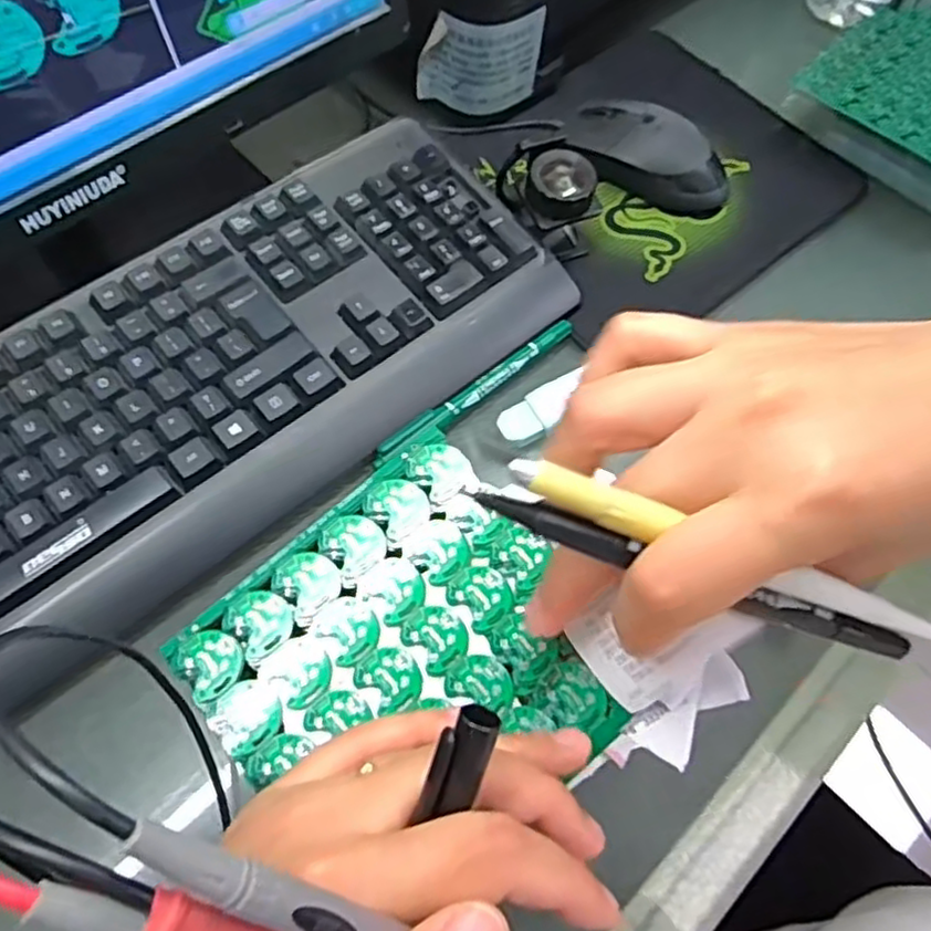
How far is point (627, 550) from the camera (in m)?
0.191
